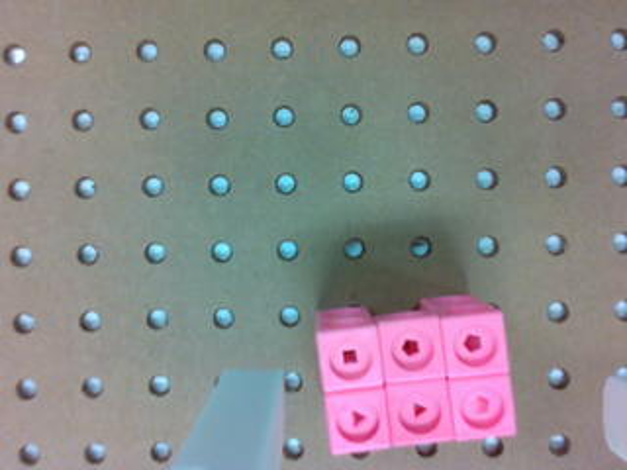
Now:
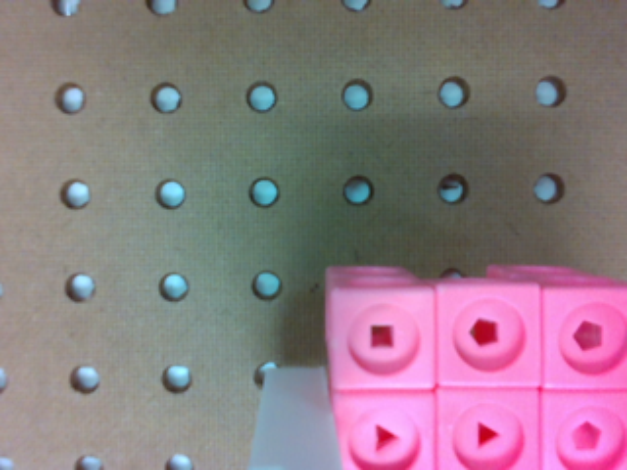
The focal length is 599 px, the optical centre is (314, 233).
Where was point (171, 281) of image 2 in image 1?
[221, 313]
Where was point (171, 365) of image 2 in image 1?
[221, 375]
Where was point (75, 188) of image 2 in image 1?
[154, 248]
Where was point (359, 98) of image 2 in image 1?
[354, 183]
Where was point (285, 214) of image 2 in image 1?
[302, 265]
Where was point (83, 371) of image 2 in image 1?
[158, 379]
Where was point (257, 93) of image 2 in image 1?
[282, 180]
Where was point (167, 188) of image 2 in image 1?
[219, 247]
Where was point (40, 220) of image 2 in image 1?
[129, 271]
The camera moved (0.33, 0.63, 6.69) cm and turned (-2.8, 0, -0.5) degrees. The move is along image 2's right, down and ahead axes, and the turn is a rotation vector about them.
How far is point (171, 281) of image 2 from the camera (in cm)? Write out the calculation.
Match in image 1: (221, 313)
Lens distortion: small
Without the rotation = (221, 313) rotated by (2.8, 0, 0.5) degrees = (221, 283)
Disparity in x = 221 − 171 = 50 px
Pixels from centre = 221 − 314 = -93 px
Depth = (focal length × move right − pixels from centre × move ahead) / disparity = (599 × 0.33 − (-93) × 6.69) / 50 = (197.67 − (-622.17)) / 50 = 819.84 / 50 = 16.4 cm
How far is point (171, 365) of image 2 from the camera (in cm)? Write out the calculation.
Match in image 1: (221, 375)
Lens distortion: small
Without the rotation = (221, 375) rotated by (2.8, 0, 0.5) degrees = (221, 344)
Disparity in x = 221 − 171 = 50 px
Pixels from centre = 221 − 314 = -93 px
Depth = (focal length × move right − pixels from centre × move ahead) / disparity = (599 × 0.33 − (-93) × 6.69) / 50 = (197.67 − (-622.17)) / 50 = 819.84 / 50 = 16.4 cm
